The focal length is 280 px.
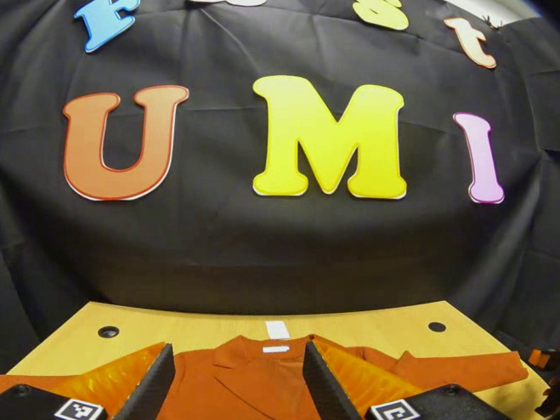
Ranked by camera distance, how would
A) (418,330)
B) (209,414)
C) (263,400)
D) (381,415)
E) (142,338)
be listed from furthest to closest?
(418,330) → (142,338) → (263,400) → (209,414) → (381,415)

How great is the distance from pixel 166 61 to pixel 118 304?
0.76 metres

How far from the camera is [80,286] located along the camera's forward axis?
597mm

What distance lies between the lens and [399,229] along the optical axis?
0.59 meters

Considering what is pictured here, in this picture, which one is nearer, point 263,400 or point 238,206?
point 263,400

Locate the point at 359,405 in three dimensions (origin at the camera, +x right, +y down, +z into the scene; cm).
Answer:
(3.3, 8.0, 7.3)

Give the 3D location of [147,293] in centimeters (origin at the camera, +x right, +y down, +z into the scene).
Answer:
(-34.2, 24.4, 61.3)

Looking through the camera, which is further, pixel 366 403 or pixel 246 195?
pixel 246 195

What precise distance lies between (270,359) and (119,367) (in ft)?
1.49

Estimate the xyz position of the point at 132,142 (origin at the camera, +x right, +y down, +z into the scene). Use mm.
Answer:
(-323, -182, 531)

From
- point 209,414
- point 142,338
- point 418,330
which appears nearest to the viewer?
point 209,414

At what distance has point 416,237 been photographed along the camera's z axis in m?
0.61

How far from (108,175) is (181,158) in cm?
18.2

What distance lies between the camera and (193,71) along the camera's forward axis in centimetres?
53.3

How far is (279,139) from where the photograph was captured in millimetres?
551

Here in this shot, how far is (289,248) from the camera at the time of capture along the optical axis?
1.937ft

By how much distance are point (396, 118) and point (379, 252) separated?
362mm

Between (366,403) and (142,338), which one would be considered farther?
(142,338)

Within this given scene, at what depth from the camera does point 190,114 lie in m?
0.54

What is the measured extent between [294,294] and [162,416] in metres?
0.45

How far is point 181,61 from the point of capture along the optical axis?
0.53m

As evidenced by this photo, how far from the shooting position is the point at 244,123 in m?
0.55

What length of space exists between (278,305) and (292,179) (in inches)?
14.18
